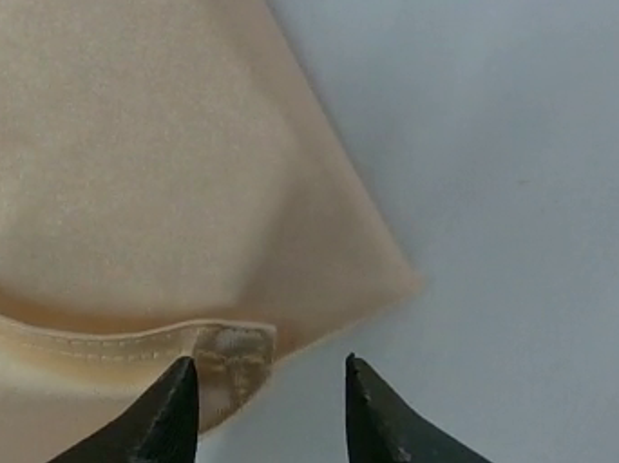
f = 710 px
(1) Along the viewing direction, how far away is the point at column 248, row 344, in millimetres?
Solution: approx. 165 mm
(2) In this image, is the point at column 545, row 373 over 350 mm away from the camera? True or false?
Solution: false
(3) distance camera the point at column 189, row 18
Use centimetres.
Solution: approx. 15.8 cm
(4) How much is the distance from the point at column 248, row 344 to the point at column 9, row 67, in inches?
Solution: approx. 3.2 in
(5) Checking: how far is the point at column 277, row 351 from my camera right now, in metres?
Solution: approx. 0.168 m
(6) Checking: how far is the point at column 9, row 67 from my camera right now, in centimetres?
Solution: approx. 15.1 cm
